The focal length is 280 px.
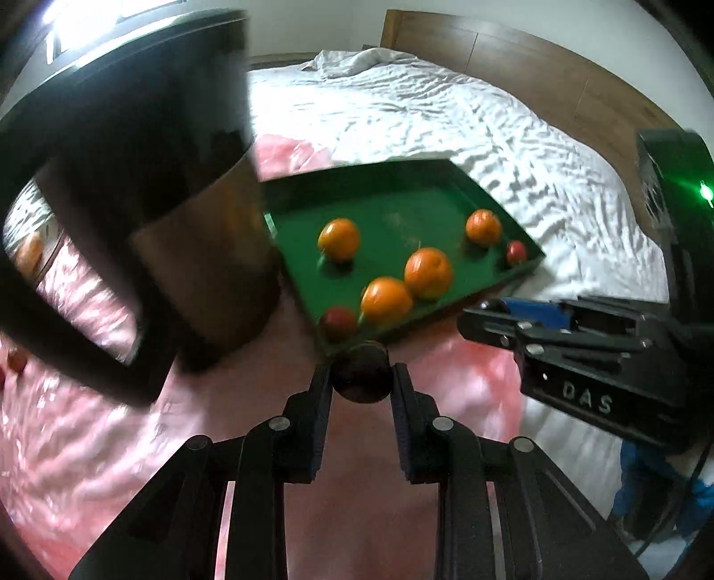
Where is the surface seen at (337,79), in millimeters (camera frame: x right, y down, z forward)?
(-82, -864, 809)

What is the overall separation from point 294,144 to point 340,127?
14.3 centimetres

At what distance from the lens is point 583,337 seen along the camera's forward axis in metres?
0.083

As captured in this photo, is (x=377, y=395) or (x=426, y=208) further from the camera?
(x=426, y=208)

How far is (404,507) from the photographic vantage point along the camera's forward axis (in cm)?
13.3

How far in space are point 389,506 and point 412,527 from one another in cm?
2.2

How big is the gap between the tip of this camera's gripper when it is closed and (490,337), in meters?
0.071

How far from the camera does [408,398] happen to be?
0.308ft

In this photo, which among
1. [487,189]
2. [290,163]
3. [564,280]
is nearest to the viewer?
[564,280]

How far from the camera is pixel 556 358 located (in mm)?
75

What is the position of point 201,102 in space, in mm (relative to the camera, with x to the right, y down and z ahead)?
(-61, -77, 72)

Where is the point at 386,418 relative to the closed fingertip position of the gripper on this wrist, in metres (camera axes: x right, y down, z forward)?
(0.020, 0.047, 0.048)

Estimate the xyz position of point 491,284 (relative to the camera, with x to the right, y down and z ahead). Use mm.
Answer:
(130, -16, 247)

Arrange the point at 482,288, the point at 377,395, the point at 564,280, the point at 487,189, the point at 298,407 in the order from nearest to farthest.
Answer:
the point at 298,407
the point at 377,395
the point at 482,288
the point at 564,280
the point at 487,189

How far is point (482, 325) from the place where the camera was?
0.453 ft

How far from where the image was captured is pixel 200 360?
190 millimetres

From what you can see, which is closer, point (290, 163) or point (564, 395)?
point (564, 395)

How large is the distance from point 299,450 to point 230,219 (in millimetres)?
120

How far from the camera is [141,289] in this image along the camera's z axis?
0.364 feet

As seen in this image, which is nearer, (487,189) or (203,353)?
(203,353)

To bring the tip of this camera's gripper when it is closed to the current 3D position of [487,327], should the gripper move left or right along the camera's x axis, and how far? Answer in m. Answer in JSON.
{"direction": "right", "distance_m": 0.069}

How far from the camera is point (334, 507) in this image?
132 mm

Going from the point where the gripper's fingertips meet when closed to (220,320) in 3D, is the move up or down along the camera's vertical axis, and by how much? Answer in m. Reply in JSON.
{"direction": "up", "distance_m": 0.021}

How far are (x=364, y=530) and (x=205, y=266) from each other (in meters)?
0.181

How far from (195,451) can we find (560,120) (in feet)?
3.957

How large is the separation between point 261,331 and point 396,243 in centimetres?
17.0

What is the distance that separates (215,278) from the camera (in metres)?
0.147
